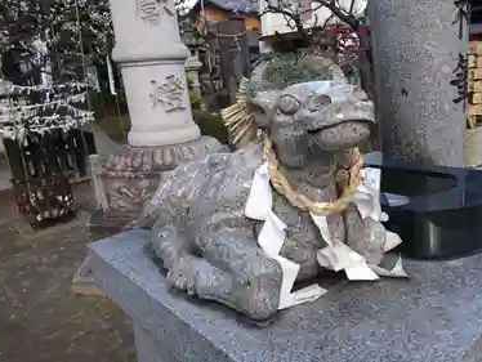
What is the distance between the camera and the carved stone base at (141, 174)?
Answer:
2.90 metres.
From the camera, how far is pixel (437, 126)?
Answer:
1.85 metres.
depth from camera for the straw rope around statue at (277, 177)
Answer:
1.20 metres.
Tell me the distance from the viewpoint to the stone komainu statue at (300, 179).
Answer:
1.22 metres.
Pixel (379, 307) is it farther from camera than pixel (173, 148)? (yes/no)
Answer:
No.
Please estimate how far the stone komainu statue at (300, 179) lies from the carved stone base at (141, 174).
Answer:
1.82 metres.
